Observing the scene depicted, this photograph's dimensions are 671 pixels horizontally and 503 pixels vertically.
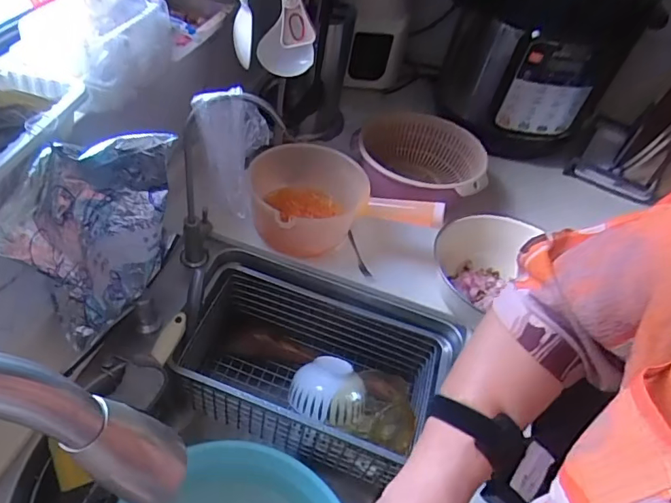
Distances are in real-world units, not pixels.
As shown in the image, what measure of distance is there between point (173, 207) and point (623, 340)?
63.4 cm

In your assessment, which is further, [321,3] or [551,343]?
[321,3]

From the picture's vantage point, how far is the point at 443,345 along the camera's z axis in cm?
74.3

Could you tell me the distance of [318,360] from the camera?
2.384 ft

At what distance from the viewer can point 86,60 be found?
485 millimetres

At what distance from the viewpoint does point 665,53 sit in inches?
41.02

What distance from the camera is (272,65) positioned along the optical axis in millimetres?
721

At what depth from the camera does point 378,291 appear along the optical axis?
75.2 cm

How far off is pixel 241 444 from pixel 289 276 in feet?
0.873

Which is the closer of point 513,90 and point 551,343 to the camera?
point 551,343

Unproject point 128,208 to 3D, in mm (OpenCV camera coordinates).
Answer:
(-235, -49, 512)

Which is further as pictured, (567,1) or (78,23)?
(567,1)

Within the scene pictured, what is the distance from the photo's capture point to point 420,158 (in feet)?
3.176

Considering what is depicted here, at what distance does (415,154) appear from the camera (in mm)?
961

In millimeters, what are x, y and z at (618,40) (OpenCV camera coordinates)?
(447, -342, 903)

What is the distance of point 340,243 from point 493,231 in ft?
0.739

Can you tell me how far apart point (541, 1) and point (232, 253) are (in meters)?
0.672

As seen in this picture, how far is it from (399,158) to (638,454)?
73.3 cm

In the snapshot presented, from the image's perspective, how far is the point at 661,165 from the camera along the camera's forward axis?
1015 mm

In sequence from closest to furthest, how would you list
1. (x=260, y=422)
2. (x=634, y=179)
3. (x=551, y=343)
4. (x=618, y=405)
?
1. (x=618, y=405)
2. (x=551, y=343)
3. (x=260, y=422)
4. (x=634, y=179)

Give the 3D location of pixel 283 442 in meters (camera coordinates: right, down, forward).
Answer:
(-0.079, 0.278, 0.685)

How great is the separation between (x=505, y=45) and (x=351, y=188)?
42.9cm

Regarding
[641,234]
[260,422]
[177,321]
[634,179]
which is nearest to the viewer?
[641,234]
